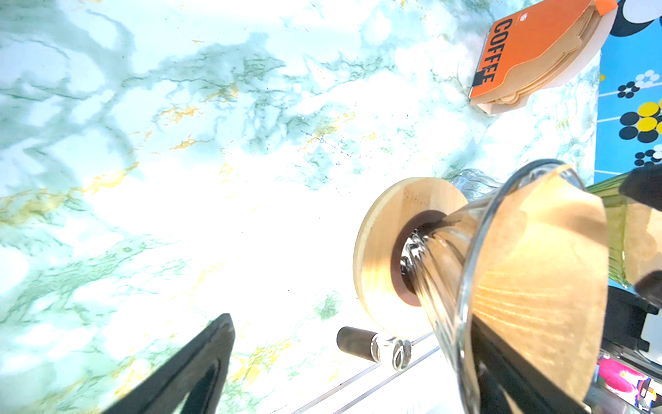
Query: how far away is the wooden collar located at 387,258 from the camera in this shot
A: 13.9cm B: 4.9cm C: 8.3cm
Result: A
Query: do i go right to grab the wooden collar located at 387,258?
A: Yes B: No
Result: A
